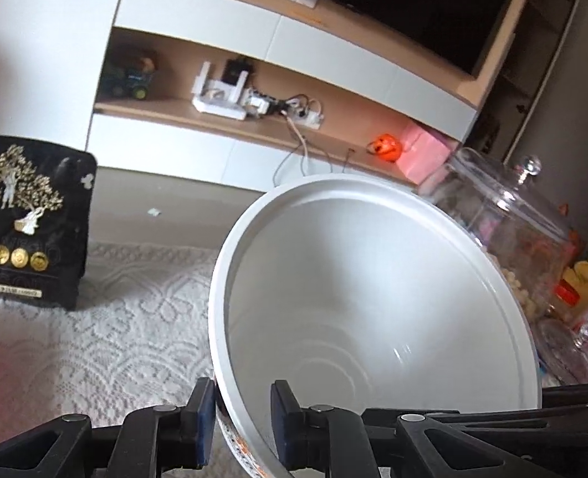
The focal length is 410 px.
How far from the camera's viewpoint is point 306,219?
0.534 feet

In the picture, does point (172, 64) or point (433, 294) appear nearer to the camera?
point (433, 294)

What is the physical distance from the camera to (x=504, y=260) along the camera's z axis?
521mm

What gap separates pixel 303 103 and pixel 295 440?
2.05 metres

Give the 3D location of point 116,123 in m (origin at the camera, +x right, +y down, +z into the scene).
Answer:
(-0.659, -0.457, 1.435)

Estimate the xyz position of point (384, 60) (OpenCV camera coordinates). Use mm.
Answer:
(409, -787, 1676)

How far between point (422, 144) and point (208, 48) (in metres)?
1.18

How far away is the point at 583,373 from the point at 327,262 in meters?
0.43

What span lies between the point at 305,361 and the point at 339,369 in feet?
0.06

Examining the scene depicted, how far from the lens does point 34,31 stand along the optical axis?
43.60 inches

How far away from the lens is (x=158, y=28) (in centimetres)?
129.8

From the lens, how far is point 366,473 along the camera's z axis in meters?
0.07

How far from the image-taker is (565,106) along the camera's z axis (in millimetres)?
2456

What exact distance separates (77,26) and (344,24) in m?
1.11

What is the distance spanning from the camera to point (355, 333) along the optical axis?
186mm

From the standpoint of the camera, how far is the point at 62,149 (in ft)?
0.99

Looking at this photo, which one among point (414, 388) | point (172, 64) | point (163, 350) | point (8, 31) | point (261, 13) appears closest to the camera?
point (414, 388)

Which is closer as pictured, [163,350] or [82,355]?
[82,355]

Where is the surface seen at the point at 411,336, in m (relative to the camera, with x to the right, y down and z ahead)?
(0.055, 0.044, 0.183)

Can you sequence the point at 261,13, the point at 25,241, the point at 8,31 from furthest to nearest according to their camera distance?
1. the point at 261,13
2. the point at 8,31
3. the point at 25,241

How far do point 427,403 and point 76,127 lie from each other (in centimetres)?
156.7

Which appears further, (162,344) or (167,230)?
(167,230)

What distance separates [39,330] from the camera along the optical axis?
32.7cm
